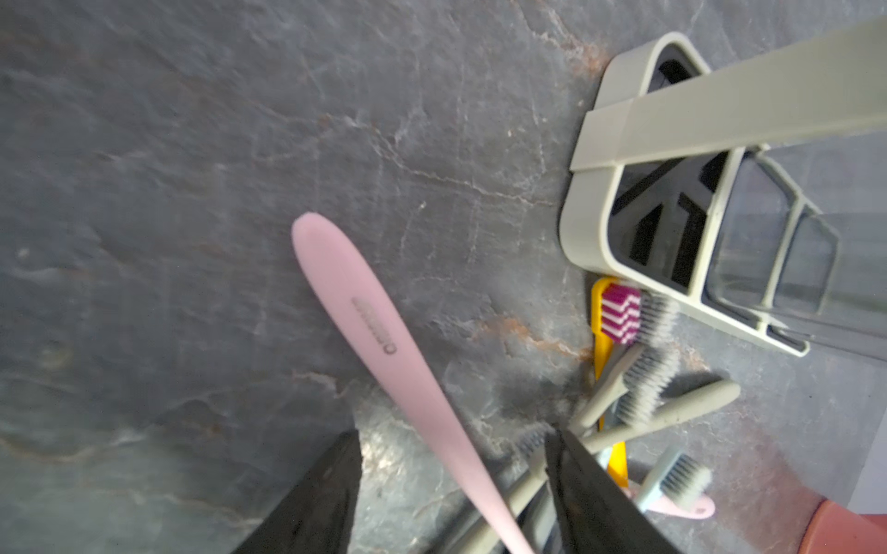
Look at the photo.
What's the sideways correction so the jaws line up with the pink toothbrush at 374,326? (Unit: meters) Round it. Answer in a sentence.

Lining my fingers up with the pink toothbrush at 374,326 takes a sideways move of 0.02 meters to the left.

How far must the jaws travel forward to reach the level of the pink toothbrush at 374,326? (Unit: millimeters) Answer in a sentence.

Measured along the approach axis, the fingertips are short of the pink toothbrush at 374,326 by 11 millimeters.

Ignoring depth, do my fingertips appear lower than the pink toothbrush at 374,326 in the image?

Yes.

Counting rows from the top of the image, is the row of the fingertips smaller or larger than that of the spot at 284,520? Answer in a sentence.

The row number is smaller for the fingertips.

